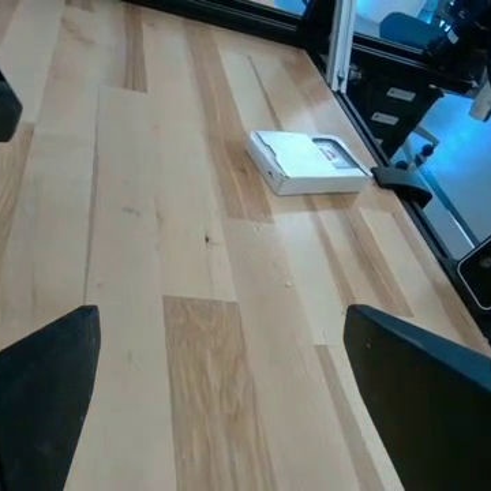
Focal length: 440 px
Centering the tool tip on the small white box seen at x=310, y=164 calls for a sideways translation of 87 mm right.
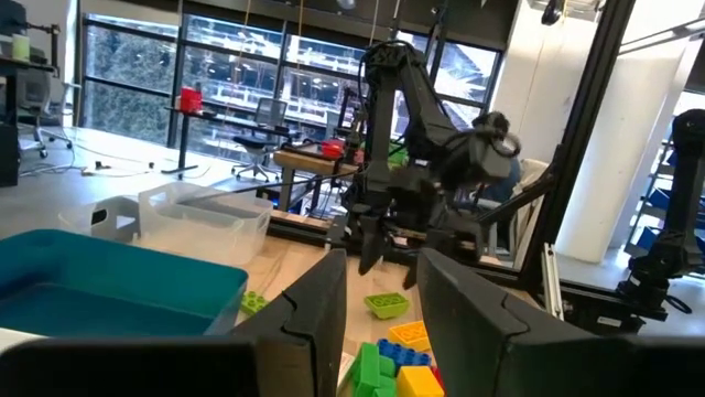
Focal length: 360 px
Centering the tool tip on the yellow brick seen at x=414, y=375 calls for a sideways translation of 49 mm right.
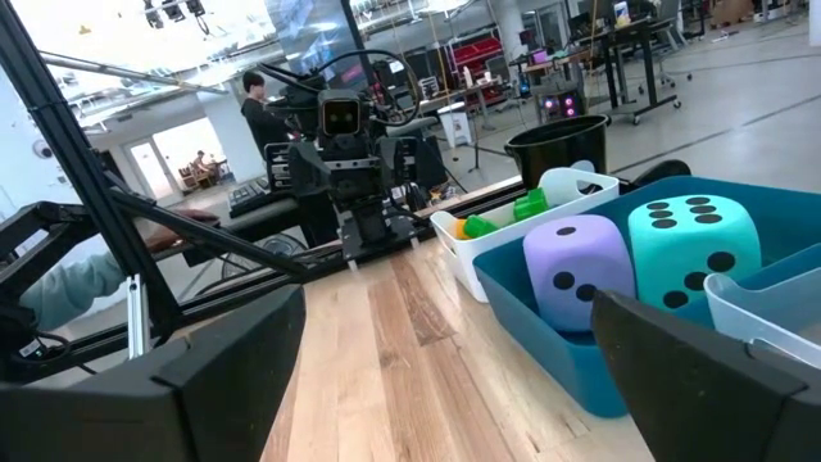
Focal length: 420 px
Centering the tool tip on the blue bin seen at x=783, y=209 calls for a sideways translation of 295 mm right.
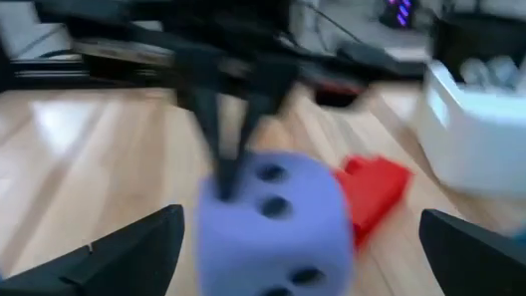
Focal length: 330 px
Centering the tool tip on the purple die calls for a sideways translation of 9 mm left.
